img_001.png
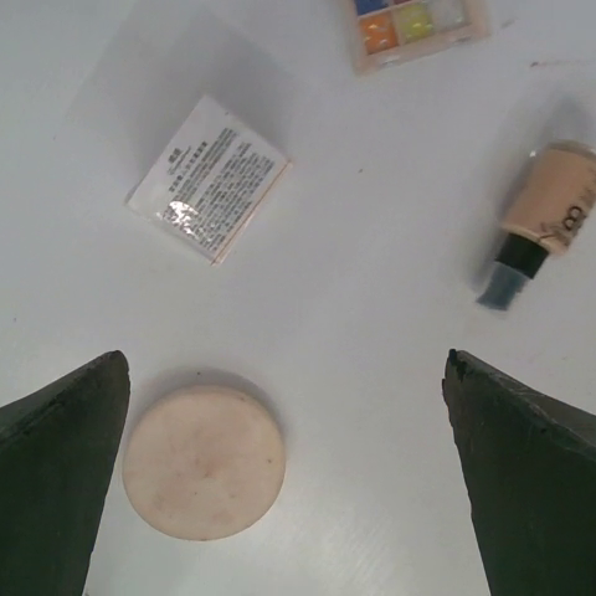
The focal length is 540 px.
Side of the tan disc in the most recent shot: left.
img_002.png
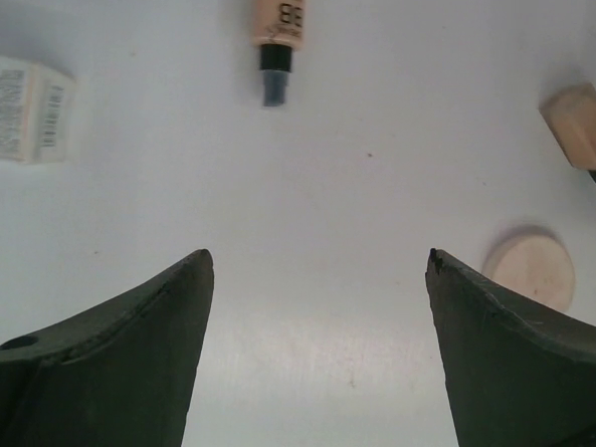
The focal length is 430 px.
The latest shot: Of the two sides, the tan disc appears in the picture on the right.
